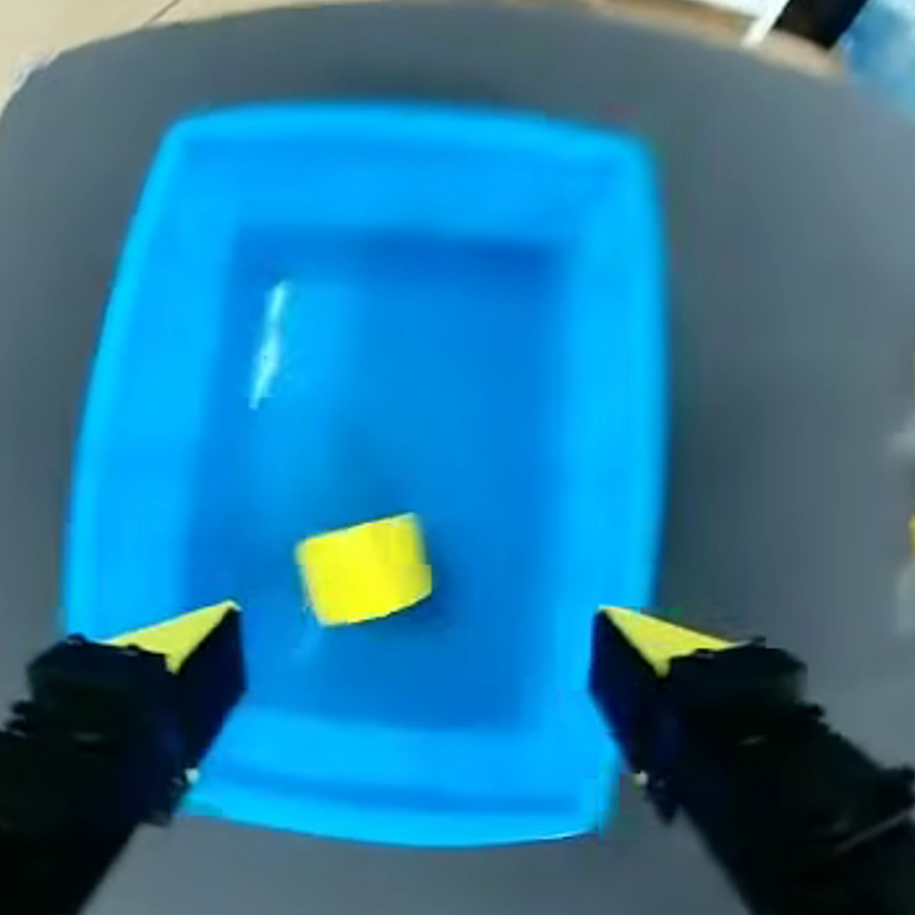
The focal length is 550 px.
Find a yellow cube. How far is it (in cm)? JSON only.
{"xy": [364, 573], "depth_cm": 16.0}
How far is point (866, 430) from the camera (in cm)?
22.0
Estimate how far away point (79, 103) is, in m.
0.25
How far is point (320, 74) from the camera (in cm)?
24.9
